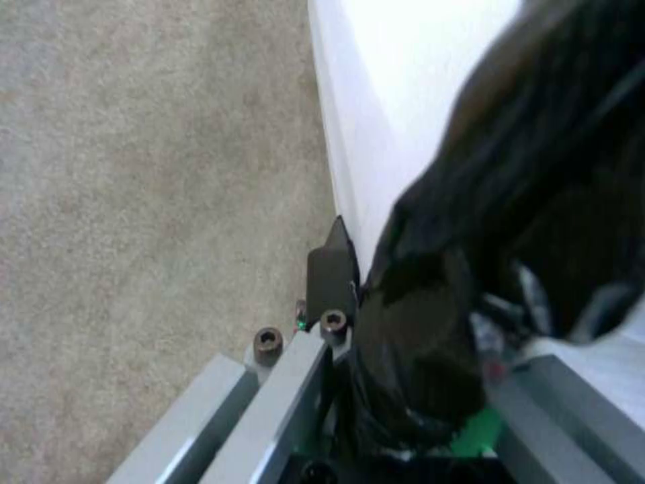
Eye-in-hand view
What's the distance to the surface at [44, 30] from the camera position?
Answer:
232 millimetres.
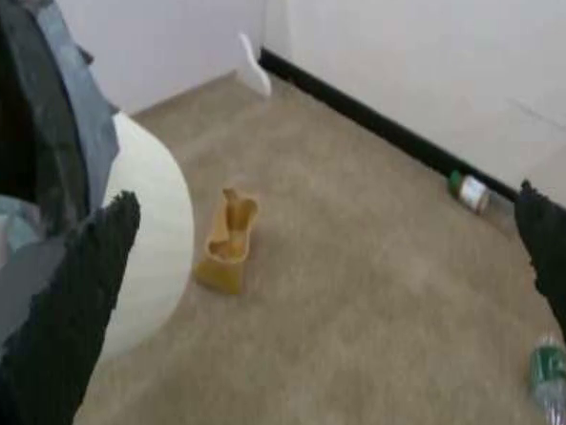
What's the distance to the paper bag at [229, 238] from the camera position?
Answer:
863 millimetres.
